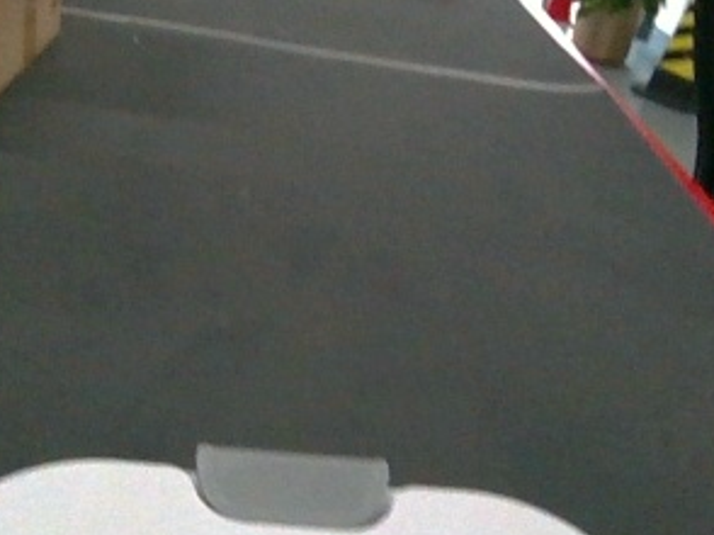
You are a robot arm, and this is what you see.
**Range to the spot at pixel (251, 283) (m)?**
0.775 m.

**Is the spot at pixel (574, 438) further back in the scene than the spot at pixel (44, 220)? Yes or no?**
No.

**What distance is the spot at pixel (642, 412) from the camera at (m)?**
0.723 m.

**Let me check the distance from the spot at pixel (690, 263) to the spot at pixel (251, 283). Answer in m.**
0.447 m.

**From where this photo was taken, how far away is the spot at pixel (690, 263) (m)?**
0.967 m.

